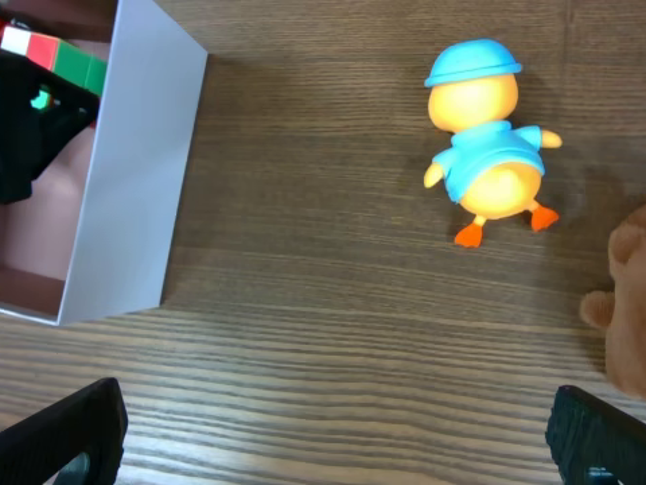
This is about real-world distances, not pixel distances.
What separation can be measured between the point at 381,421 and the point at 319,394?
0.145 feet

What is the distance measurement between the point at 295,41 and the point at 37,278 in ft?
0.85

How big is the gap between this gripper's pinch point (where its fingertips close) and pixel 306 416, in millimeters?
218

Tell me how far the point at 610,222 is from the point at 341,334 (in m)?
0.18

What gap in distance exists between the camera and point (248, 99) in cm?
31.3

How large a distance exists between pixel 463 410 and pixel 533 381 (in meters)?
0.05

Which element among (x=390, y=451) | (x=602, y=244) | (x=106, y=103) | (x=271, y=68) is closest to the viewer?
(x=106, y=103)

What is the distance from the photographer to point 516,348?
266 mm

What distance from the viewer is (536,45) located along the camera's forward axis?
26.9 centimetres

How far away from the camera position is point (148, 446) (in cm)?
32.2

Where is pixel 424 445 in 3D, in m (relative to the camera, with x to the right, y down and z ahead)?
(0.066, 0.130, 0.277)

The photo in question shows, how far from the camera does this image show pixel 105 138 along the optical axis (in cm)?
23.9

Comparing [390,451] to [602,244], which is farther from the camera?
[390,451]

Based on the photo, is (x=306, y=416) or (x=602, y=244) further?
(x=306, y=416)

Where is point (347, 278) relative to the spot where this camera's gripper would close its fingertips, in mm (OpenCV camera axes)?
(13, -11, 197)

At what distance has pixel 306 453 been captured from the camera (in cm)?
29.5

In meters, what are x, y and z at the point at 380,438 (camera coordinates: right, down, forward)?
(0.038, 0.128, 0.284)

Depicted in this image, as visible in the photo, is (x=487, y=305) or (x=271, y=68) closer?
(x=487, y=305)

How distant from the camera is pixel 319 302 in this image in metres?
0.30

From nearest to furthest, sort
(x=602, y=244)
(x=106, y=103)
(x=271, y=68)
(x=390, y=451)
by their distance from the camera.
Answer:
(x=106, y=103)
(x=602, y=244)
(x=390, y=451)
(x=271, y=68)

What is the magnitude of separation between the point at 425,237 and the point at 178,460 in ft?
0.77

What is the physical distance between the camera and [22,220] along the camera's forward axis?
35.4 centimetres

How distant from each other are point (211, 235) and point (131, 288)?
0.06 m

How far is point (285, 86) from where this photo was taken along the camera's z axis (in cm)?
30.7

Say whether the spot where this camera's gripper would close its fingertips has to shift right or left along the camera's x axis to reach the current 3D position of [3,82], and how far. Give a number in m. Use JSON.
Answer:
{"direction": "left", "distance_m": 0.144}

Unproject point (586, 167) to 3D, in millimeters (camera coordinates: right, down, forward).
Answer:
(163, -46, 260)

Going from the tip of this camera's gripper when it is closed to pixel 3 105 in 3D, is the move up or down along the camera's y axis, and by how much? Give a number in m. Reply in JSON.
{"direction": "up", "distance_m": 0.095}
